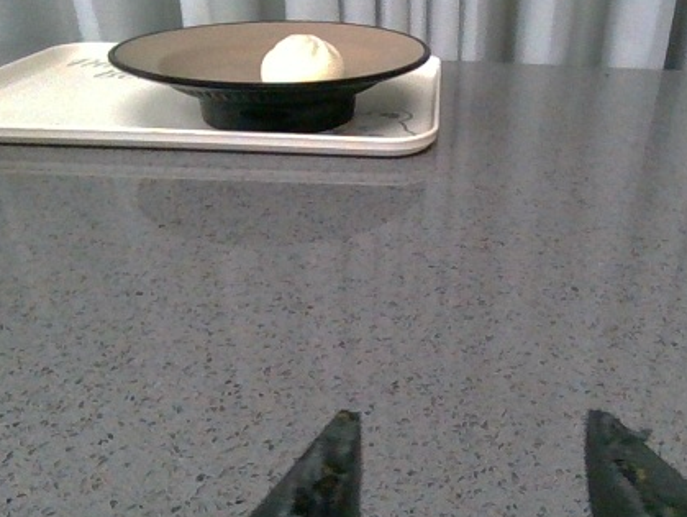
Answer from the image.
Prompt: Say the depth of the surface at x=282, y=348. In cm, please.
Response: 25.1 cm.

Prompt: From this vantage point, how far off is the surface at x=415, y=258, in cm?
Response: 31.3 cm.

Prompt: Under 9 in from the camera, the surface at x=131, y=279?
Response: Nope.

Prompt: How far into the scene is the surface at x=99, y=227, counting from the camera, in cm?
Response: 35.4 cm.

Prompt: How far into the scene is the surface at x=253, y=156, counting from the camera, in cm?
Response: 44.2 cm.

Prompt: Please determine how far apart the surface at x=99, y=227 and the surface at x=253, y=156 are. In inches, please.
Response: 4.8 in.

